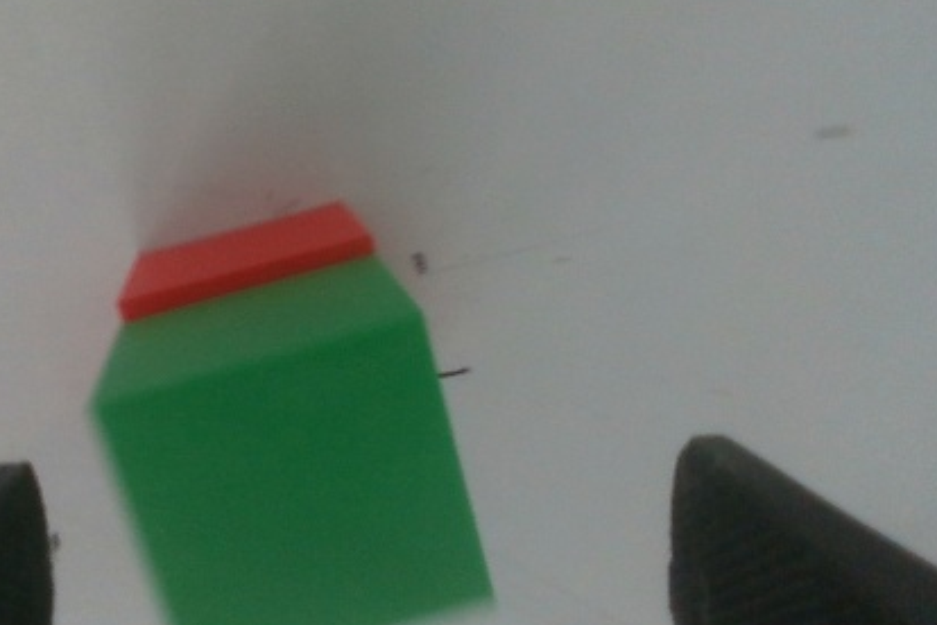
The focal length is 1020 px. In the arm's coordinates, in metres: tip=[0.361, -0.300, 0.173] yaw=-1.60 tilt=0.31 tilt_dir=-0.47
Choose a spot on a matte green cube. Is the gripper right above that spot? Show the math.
Matte green cube: at (272, 408)
Where the gripper would land: (343, 451)
Error right in the picture ≈ -0.010 m
Error up in the picture ≈ 0.008 m
Picture right, in the arm's axes = (cos(yaw), sin(yaw)) = (cos(-1.60), sin(-1.60)) = (-0.029, -1.000)
Picture up, in the arm's axes = (-sin(yaw), cos(yaw)) = (1.000, -0.029)
Move = error right × picture right + error up × picture up = -0.010 × (-0.029, -1.000) + 0.008 × (1.000, -0.029) = (0.008, 0.010) m
Goal = tip + move = (0.361, -0.300) + (0.008, 0.010) = (0.369, -0.290) m
Distance to move = √(0.008² + 0.010²) = 0.013 m
Lined up (within 0.02 m)? 0.013 < 0.02, so yes
